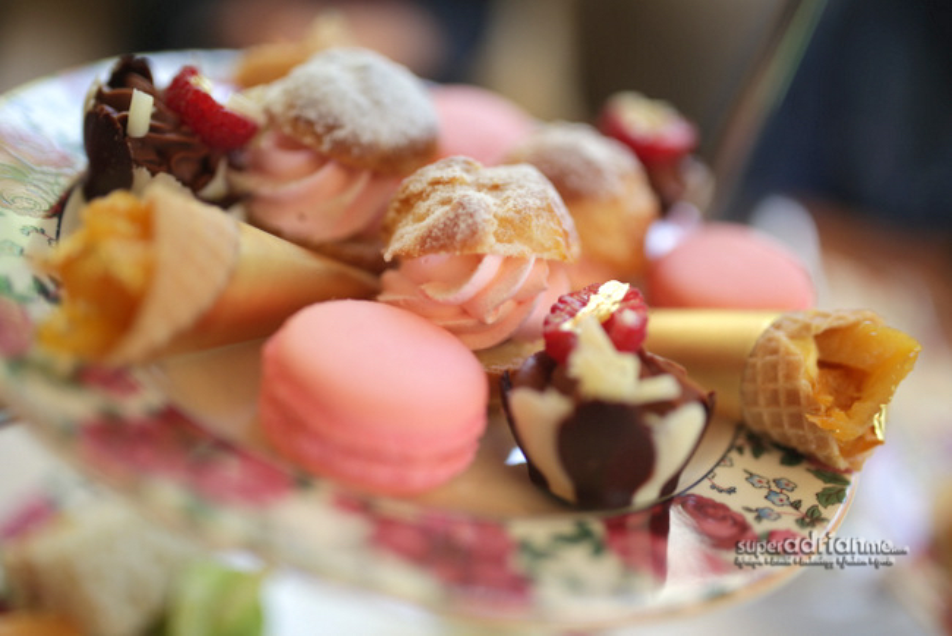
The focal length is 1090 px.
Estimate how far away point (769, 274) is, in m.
0.265
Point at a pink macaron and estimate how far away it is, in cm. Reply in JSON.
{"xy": [374, 397], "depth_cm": 18.6}
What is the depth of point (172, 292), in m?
0.185
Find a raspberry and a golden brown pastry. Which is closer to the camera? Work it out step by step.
Raspberry: pixel (607, 311), depth ≈ 19.6 cm
Golden brown pastry: pixel (596, 197), depth ≈ 27.0 cm
Depths: 19.6 < 27.0
Answer: raspberry
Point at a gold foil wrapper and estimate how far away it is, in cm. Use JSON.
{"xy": [709, 348], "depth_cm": 23.7}
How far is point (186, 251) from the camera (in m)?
0.187
